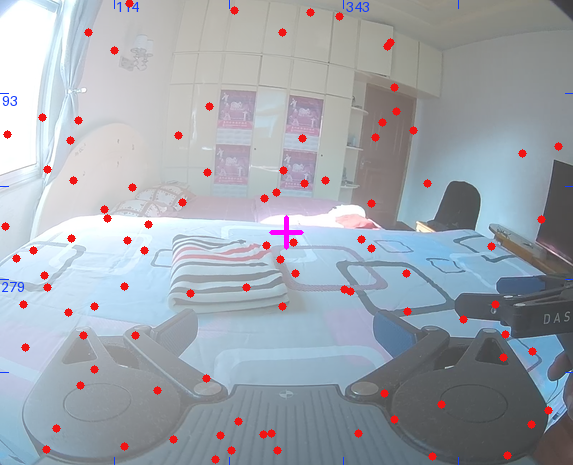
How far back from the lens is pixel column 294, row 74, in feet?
8.5 ft
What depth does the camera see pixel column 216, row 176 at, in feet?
9.8 ft
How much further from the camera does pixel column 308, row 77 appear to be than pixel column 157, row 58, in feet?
2.3 ft
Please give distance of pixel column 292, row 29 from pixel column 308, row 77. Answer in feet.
2.1 ft
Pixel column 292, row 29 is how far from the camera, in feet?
7.6 ft
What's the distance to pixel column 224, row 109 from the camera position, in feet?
8.8 ft
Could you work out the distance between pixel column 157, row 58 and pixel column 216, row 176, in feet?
5.0 ft
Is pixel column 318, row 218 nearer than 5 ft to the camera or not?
no
